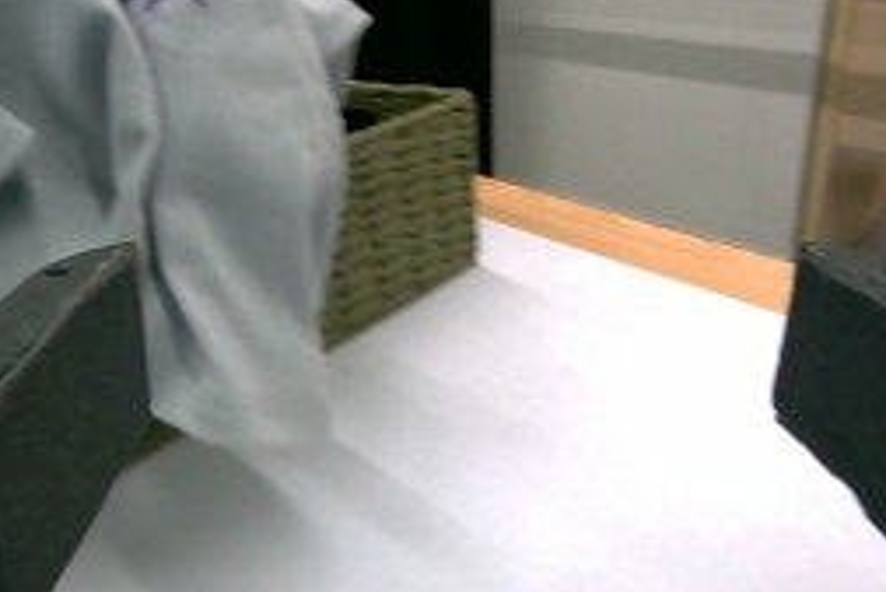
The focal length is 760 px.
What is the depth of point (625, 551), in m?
0.293
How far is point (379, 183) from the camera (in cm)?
43.3
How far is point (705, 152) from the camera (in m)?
1.544
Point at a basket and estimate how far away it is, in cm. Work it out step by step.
Position in the image: (407, 243)
Edge pixels: (396, 307), (422, 87)
Apparent span = sqrt((422 - 396)^2 + (307 - 87)^2) = 222 px
True span: about 14.2 cm
Distance = focal length * true span / apparent span = 760 * 14.2 / 222 = 48.6 cm
